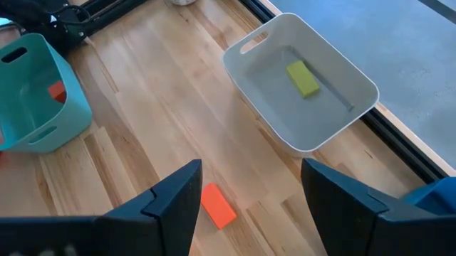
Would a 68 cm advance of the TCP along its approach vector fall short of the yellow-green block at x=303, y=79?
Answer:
Nope
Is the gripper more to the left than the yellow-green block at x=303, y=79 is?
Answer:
Yep
